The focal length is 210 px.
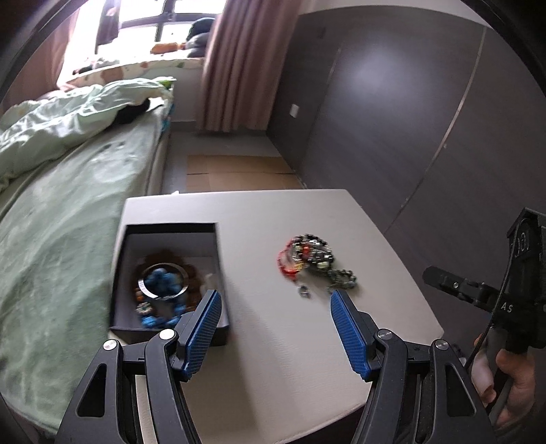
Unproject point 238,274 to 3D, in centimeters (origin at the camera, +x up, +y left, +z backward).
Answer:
(-4.4, 4.3, -24.8)

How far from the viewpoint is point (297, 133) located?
124.8 centimetres

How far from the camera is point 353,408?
0.504 ft

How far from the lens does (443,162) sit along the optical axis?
0.46 metres

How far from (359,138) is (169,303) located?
91.2 cm

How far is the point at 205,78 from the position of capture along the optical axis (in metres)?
1.10

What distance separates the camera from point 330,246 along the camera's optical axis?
1.022ft

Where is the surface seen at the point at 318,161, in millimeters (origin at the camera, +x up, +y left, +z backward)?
(415, -241, -1085)

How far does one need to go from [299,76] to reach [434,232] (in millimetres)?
1252

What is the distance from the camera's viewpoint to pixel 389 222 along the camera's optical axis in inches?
27.99

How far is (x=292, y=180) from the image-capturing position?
1267 millimetres

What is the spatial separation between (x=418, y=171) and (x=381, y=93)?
1.194 ft

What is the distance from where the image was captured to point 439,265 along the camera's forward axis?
523 mm

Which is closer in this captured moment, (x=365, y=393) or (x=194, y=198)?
(x=365, y=393)

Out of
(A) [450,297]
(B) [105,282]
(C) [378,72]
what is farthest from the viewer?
(C) [378,72]

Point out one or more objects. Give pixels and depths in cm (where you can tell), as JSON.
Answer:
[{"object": "dark box", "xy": [170, 279], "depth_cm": 18.1}, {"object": "silver bangle", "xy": [141, 285]}, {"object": "white table", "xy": [273, 358], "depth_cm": 18.7}, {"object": "small ring", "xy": [303, 291]}, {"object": "bed", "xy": [51, 222]}]

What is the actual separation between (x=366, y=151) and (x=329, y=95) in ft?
1.40
